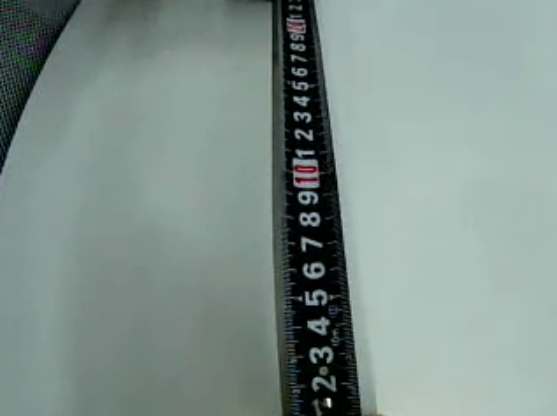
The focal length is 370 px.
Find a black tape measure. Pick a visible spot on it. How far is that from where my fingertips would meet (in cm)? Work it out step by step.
Where the fingertips would meet: pixel (341, 405), depth ~ 12.5 cm
Black tape measure: pixel (324, 409), depth ~ 10.2 cm
Forward = object depth - fingertip depth = 10.2 - 12.5 = -2.3 cm
Right of the fingertips ~ -0.6 cm
Down from the fingertips ~ -1.0 cm
Total distance = sqrt(forward**2 + right**2 + down**2) = sqrt((-2.3)**2 + (-0.6)**2 + (-1.0)**2) = 2.6 cm
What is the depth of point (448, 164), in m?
0.154
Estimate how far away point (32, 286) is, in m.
0.138
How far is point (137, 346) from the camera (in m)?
0.130
